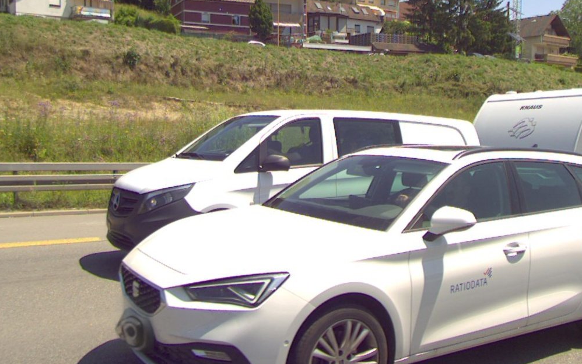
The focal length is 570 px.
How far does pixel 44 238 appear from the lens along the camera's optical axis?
7.99 m

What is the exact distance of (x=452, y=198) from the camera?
5528mm

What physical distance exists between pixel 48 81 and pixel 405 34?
5286 cm

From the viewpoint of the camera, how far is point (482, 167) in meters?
4.51

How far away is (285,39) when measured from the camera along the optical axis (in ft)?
211

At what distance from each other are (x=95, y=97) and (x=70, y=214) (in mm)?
25821

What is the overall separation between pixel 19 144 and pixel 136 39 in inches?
1150

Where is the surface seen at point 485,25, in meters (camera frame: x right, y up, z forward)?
(25.96, 20.08, 76.26)

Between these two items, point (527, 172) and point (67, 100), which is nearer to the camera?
point (527, 172)

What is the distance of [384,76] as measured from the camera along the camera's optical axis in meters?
52.5

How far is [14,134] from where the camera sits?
15.4 m

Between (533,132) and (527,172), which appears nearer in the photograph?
(527,172)

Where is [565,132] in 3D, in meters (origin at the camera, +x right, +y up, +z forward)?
(4.89, 0.87, 10.37)

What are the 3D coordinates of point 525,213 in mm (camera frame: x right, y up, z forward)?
(1544, -197, 3859)

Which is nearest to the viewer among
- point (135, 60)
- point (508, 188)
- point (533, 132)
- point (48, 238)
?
point (508, 188)

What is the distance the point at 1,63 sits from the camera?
34.4 m

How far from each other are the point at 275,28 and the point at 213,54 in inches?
749

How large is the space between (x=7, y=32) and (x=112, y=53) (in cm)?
695

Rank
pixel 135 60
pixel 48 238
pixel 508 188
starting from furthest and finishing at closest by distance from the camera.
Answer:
pixel 135 60 > pixel 48 238 > pixel 508 188

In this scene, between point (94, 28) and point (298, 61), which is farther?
point (298, 61)

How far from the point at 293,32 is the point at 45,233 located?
69080 mm

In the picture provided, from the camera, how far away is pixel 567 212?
423cm

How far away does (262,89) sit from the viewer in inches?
1770
